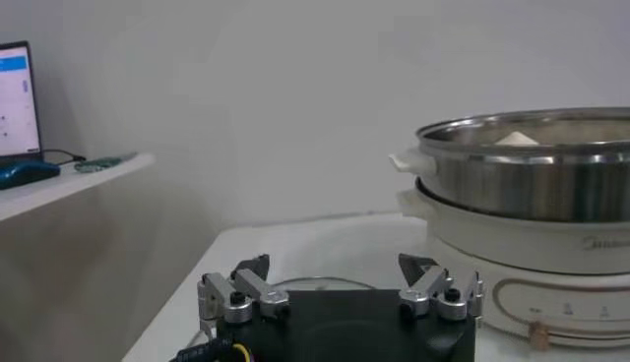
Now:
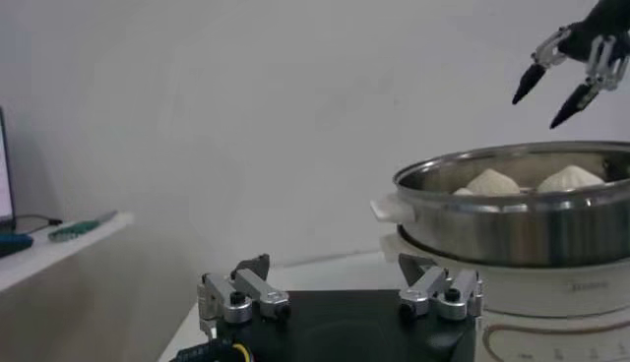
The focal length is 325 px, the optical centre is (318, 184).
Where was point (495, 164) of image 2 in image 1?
[523, 128]
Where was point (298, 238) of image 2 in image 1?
[313, 195]
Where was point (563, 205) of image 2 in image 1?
[593, 158]
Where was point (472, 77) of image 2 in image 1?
[507, 39]
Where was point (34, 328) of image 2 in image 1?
[60, 259]
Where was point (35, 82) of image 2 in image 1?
[61, 17]
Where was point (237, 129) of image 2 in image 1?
[259, 79]
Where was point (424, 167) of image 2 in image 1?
[449, 127]
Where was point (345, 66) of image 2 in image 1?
[374, 19]
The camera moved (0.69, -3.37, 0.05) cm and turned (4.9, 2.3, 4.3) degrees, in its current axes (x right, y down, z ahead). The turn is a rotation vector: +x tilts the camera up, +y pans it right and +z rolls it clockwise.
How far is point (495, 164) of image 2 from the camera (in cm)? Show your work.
Match in image 1: (523, 128)
Lens distortion: small
Corrected for the turn = (523, 128) rotated by (-4.9, -2.3, -4.3) degrees = (499, 143)
Shift in y = 143 − 164 = -21 px
Pixels from centre = 143 − 184 = -41 px
Depth = (focal length × move down − pixels from centre × move ahead) ÷ shift = (325 × (-3.37) − (-41) × 0.05) ÷ (-21) = (-1095.25 − (-2.05)) ÷ (-21) = -1093.2 ÷ (-21) = 52.1 cm
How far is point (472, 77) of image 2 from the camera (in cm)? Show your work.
Match in image 1: (507, 39)
Lens distortion: small
Corrected for the turn = (507, 39) rotated by (-4.9, -2.3, -4.3) degrees = (474, 61)
Shift in y = 61 − 77 = -16 px
Pixels from centre = 61 − 184 = -123 px
Depth = (focal length × move down − pixels from centre × move ahead) ÷ shift = (325 × (-3.37) − (-123) × 0.05) ÷ (-16) = (-1095.25 − (-6.15)) ÷ (-16) = -1089.1 ÷ (-16) = 68.1 cm
